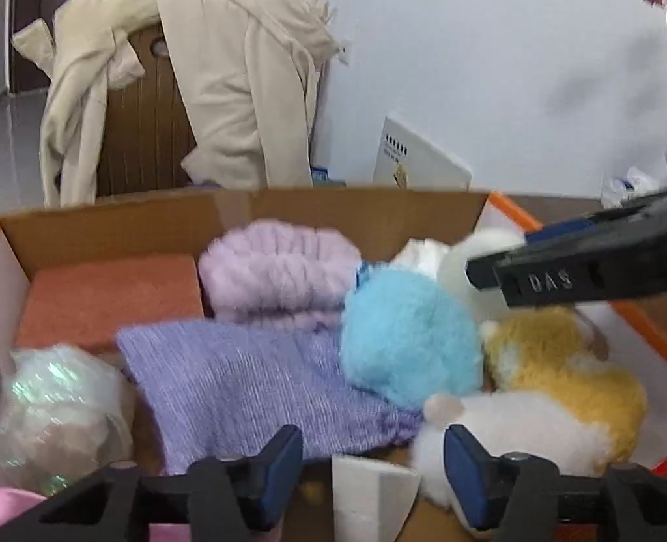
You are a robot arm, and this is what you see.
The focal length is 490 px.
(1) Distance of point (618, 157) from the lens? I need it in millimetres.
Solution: 681 millimetres
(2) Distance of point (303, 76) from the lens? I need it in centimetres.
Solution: 85.0 centimetres
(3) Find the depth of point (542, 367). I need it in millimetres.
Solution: 211 millimetres
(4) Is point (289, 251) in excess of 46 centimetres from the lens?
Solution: No
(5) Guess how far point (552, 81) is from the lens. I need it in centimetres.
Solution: 79.3 centimetres
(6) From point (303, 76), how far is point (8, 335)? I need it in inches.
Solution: 29.9 inches
